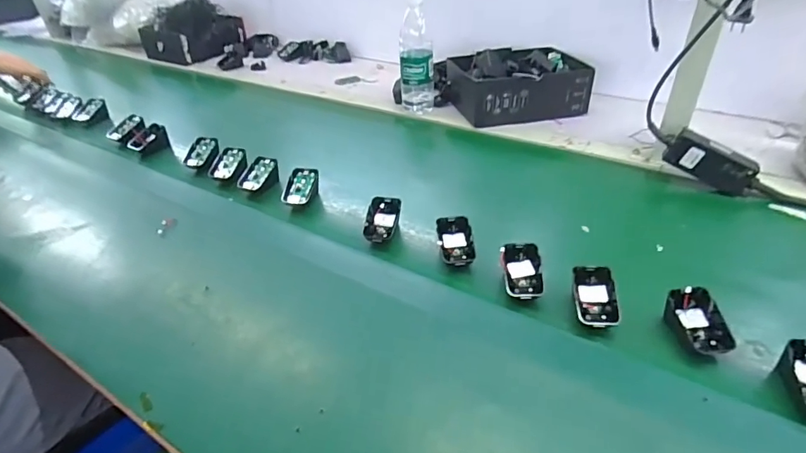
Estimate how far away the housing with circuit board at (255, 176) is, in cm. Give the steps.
Edges: (238, 181), (278, 181)
Physical span ≈ 6.7 cm
Apparent span = 278 - 238 = 40 px
Focal length ≈ 460 px
Distance = focal length · physical span / apparent span = 460 · 6.7 / 40 = 77.0 cm
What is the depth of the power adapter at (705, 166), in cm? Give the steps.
Edges: (668, 145), (751, 186)
Physical span ≈ 13.5 cm
Apparent span = √((751 - 668)² + (186 - 145)²) = 93 px
Distance = focal length · physical span / apparent span = 460 · 13.5 / 93 = 66.8 cm
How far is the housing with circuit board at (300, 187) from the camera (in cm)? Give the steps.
Edges: (300, 168), (300, 206)
Physical span ≈ 5.9 cm
Apparent span = 206 - 168 = 38 px
Distance = focal length · physical span / apparent span = 460 · 5.9 / 38 = 71.4 cm
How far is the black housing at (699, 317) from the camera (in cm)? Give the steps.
Edges: (677, 288), (712, 355)
Physical span ≈ 7.7 cm
Apparent span = √((712 - 677)² + (355 - 288)²) = 76 px
Distance = focal length · physical span / apparent span = 460 · 7.7 / 76 = 46.6 cm
